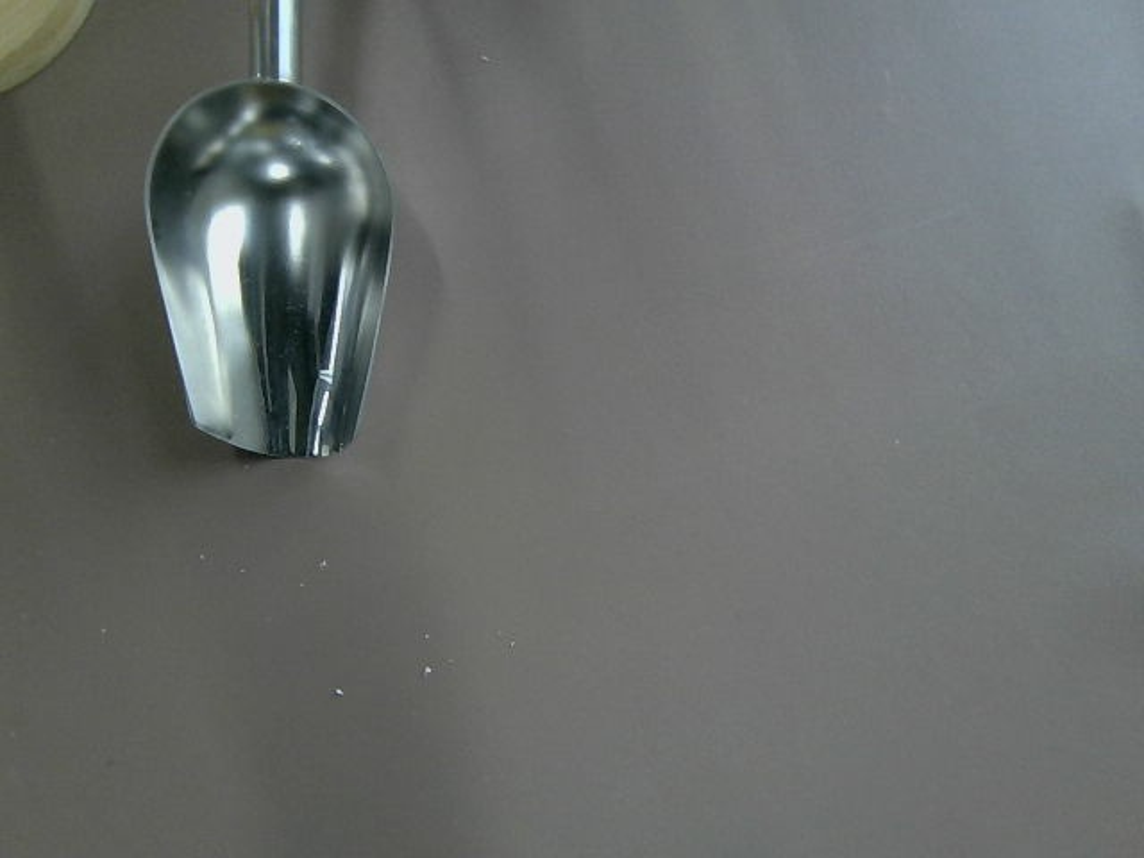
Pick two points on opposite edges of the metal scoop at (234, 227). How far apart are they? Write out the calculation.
Actual size ≈ 9.2 cm
Endpoints: (149, 227), (390, 227)
Apparent size = 390 - 149 = 241 px
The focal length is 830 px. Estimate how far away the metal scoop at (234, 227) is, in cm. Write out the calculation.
Distance from the camera = focal length * actual size / apparent size = 830 * 9.2 / 241 = 31.7 cm
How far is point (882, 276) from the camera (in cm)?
34.8
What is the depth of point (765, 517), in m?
0.350
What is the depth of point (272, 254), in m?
0.327
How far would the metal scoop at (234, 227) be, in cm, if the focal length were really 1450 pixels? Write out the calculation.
Distance from the camera = focal length * actual size / apparent size = 1450 * 9.2 / 241 = 55.4 cm
